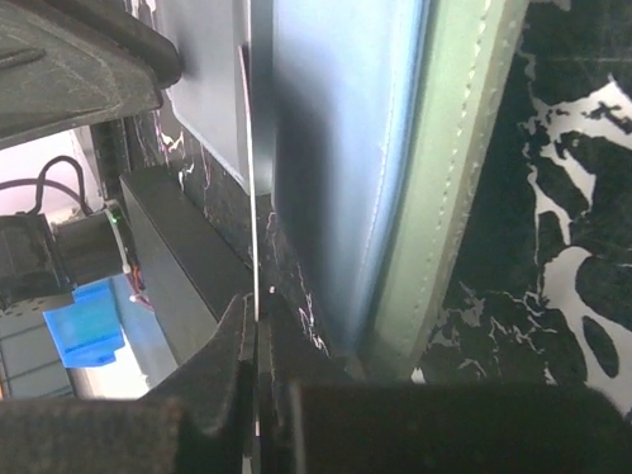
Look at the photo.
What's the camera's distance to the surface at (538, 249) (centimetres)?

9.7 cm.

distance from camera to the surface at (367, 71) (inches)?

3.6 in.

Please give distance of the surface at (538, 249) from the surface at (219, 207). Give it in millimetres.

172 mm.

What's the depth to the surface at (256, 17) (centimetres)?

12.7 cm.

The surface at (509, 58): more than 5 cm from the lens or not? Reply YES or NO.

YES.

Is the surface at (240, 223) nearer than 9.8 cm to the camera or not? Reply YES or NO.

NO.

